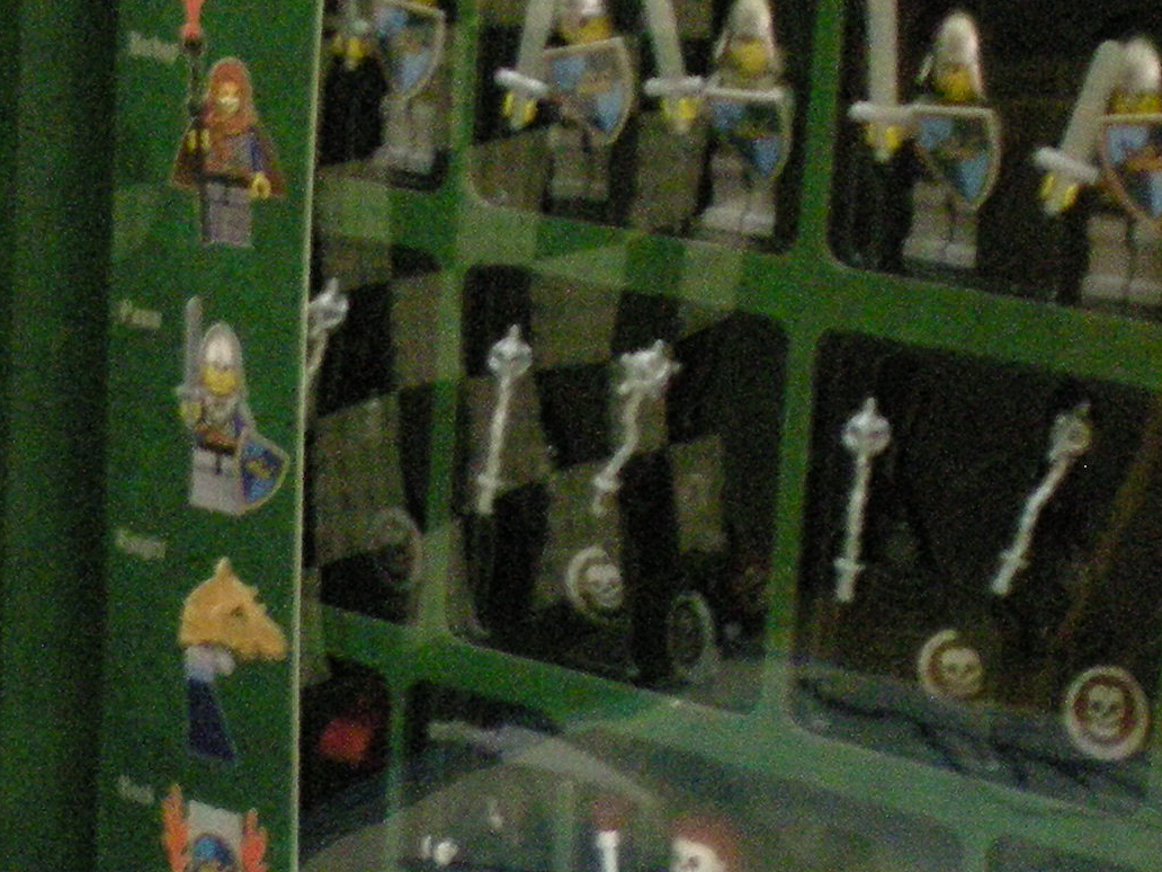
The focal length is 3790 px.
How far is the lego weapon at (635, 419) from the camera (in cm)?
70.1
